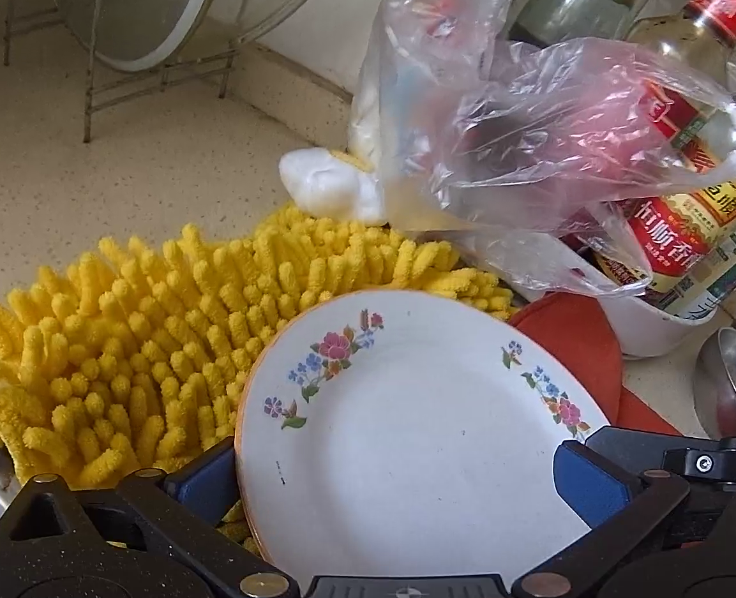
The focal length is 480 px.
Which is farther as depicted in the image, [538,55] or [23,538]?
[538,55]

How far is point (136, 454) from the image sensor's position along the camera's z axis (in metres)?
0.142

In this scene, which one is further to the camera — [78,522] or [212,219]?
[212,219]

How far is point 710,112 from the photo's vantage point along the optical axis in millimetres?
188

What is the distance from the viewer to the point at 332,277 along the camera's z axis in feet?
0.663

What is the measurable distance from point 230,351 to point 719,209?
10.09 inches

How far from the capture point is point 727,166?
14.2 cm

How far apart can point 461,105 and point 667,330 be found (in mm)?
216

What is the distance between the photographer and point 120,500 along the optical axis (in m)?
0.083

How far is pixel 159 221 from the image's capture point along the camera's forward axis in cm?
23.3

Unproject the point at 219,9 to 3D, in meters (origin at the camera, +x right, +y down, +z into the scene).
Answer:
(-0.107, -0.203, 0.279)

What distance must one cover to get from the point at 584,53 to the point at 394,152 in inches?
3.62

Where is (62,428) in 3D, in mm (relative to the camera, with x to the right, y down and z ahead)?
(-90, 35, 116)

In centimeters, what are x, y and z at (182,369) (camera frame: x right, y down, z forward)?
(-6.6, 2.4, 16.0)

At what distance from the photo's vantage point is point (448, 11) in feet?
0.559

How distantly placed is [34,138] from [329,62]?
0.204 metres

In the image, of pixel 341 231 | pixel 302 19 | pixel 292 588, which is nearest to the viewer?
pixel 292 588

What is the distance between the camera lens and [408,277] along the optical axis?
23.0 cm

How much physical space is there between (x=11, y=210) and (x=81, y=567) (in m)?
0.220

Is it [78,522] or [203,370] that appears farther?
[203,370]

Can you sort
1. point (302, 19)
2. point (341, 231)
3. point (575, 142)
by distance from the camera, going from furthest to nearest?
point (302, 19) > point (341, 231) > point (575, 142)

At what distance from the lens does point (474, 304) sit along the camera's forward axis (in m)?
0.247

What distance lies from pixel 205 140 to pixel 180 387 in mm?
195
